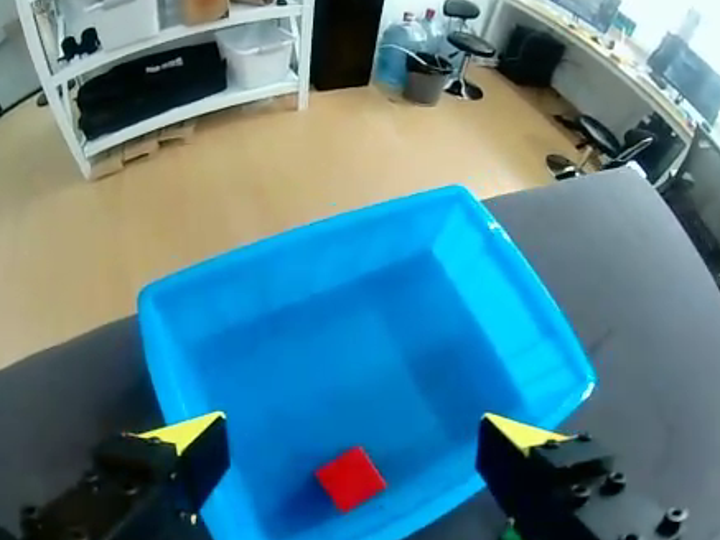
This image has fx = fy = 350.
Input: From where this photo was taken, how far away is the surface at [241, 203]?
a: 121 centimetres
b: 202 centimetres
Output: a
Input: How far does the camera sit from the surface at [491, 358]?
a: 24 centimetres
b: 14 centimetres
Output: a
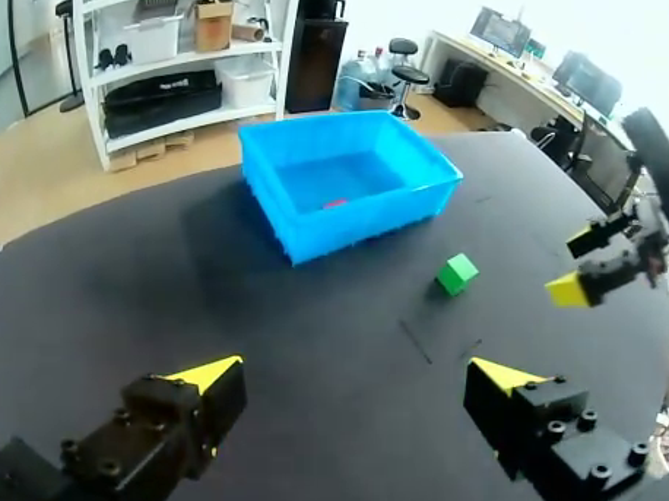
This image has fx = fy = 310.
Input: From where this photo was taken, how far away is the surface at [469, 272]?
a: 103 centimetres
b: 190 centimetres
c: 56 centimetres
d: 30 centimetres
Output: d
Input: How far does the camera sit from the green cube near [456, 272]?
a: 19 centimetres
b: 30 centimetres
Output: b
